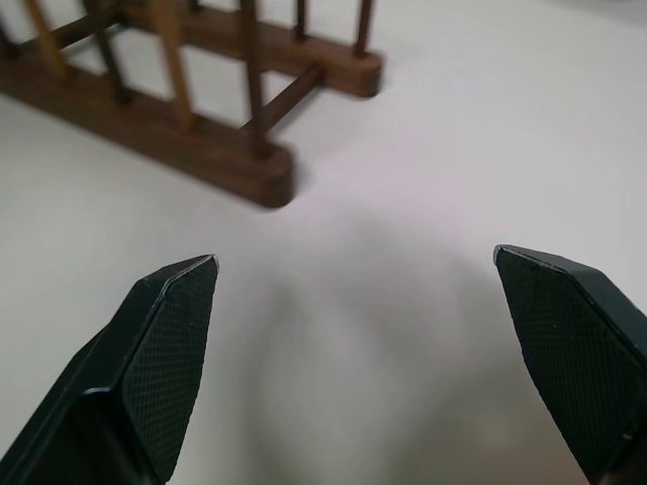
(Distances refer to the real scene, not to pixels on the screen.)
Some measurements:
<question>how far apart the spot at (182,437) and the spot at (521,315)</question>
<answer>It comes to 7.7 cm.</answer>
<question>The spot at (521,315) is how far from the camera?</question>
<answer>Estimated at 9.1 cm.</answer>
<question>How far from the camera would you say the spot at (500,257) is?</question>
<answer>Roughly 10.0 cm from the viewpoint.</answer>
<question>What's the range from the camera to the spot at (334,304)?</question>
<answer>Somewhere near 13.2 cm.</answer>
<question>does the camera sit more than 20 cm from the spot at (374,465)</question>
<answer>No.</answer>
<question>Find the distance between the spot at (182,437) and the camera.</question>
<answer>It's about 7.5 cm away.</answer>
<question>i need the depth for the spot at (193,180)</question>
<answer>Roughly 17.2 cm.</answer>
